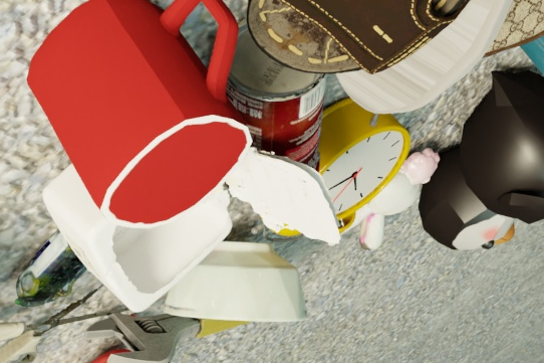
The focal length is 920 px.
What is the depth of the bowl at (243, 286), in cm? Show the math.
Edges: (166, 295), (305, 303)
Actual size ≈ 11.4 cm
Size in pixels = √((305 - 166)² + (303 - 295)²) = 139 px
Distance from the camera = focal length × actual size / size in pixels = 920 × 11.4 / 139 = 75.5 cm
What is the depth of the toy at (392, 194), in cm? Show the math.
Edges: (433, 150), (358, 240)
Actual size ≈ 10.9 cm
Size in pixels = √((433 - 358)² + (240 - 150)²) = 117 px
Distance from the camera = focal length × actual size / size in pixels = 920 × 10.9 / 117 = 85.7 cm
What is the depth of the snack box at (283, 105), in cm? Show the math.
Edges: (241, 26), (316, 167)
Actual size ≈ 10.5 cm
Size in pixels = √((316 - 241)² + (167 - 26)²) = 160 px
Distance from the camera = focal length × actual size / size in pixels = 920 × 10.5 / 160 = 60.4 cm
